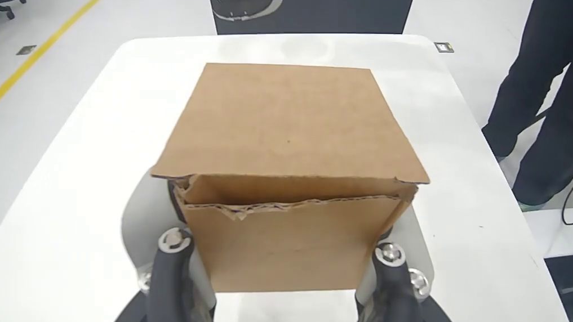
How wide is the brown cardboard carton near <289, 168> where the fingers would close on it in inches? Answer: 3.2 inches
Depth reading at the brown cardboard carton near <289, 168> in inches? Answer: 3.3 inches
